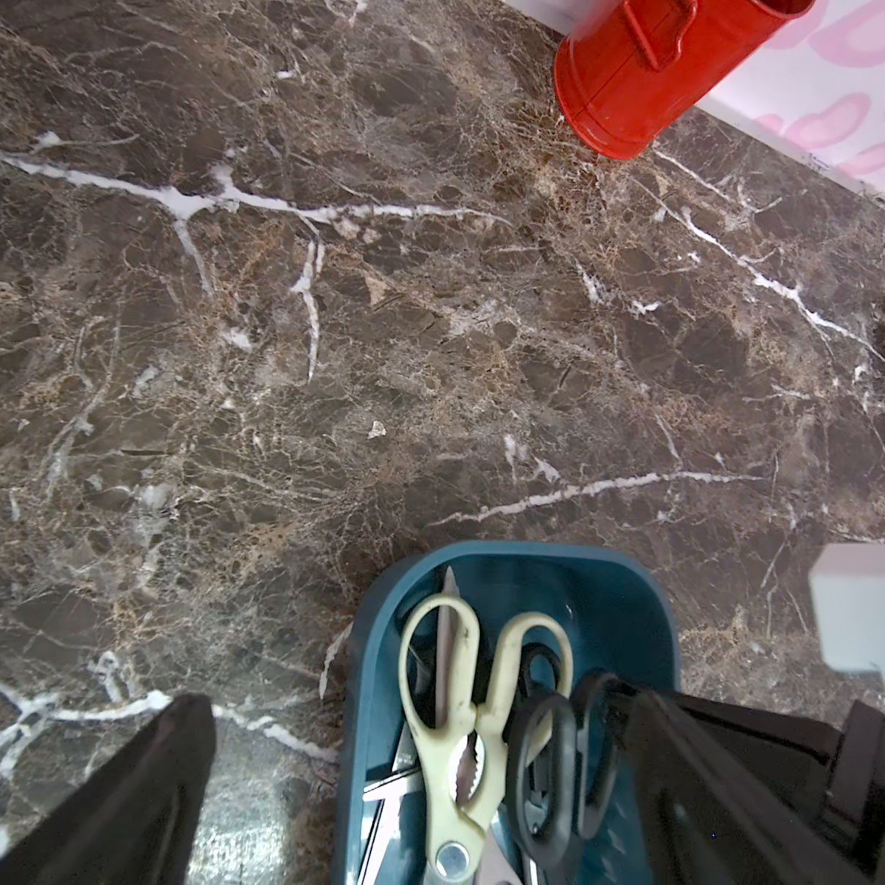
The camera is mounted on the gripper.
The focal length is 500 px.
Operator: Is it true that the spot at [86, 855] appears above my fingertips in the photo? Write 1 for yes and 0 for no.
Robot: 0
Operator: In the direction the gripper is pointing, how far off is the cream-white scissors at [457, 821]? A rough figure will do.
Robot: 7 centimetres
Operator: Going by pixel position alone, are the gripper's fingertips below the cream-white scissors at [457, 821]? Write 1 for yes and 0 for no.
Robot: 0
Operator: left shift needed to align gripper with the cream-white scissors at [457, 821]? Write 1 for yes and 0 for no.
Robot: 0
